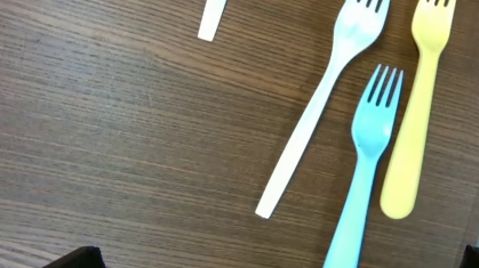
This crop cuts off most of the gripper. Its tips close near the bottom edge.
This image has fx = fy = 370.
Compared with the jaws, the pale-yellow plastic fork located at (436, 6) is off to the right.
Judging by the wrist camera, the tool tip reaches alignment with the pale-yellow plastic fork located at (436, 6) by moving up.
Going by the hand-eye camera, the hand must shift toward the white fork located at (362, 15) up.
Along the gripper's pointing direction, the white fork located at (362, 15) lies ahead of the fingertips by sixteen centimetres.
The approach-axis offset between the TCP and the pale-yellow plastic fork located at (436, 6) is seventeen centimetres.
With respect to the gripper tips, the lateral displacement of the white fork located at (362, 15) is five centimetres to the right.
In this image, the blue fork located at (375, 115) sits on the gripper's right.
